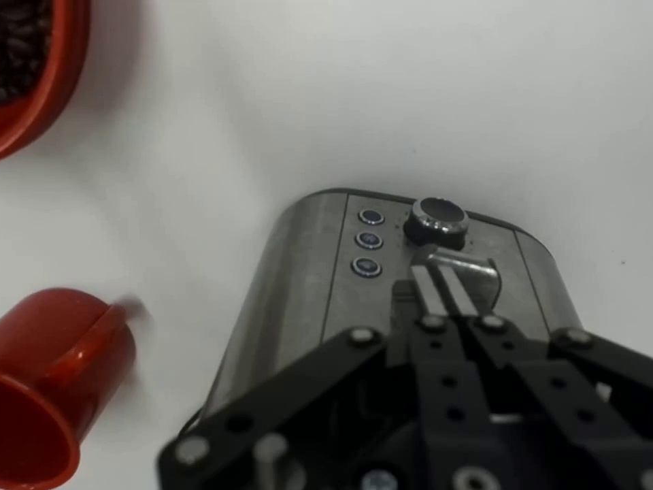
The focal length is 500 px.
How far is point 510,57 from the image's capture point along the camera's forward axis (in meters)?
0.215

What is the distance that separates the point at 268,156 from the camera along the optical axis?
0.251 meters

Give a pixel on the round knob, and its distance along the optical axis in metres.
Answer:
(439, 214), 0.205 metres

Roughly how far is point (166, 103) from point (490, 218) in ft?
0.547

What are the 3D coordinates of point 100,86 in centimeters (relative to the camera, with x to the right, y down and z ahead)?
(-11.0, -7.7, 24.6)

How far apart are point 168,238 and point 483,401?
22.6cm

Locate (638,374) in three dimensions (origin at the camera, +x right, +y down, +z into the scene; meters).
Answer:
(0.068, 0.028, 0.106)

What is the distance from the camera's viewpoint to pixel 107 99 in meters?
0.248

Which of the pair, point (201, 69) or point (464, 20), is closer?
point (464, 20)

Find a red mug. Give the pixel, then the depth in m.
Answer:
(25, 381), 0.243 m

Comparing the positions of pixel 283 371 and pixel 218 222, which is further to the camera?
pixel 218 222

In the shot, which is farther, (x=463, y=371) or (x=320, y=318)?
(x=320, y=318)

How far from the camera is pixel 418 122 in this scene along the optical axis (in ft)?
0.763

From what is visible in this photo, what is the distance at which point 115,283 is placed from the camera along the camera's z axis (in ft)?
0.990

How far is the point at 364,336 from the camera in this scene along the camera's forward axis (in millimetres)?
119

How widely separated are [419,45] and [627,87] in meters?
0.092

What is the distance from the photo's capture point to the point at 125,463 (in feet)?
1.257

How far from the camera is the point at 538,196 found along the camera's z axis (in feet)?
0.793

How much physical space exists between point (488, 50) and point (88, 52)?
0.184 meters
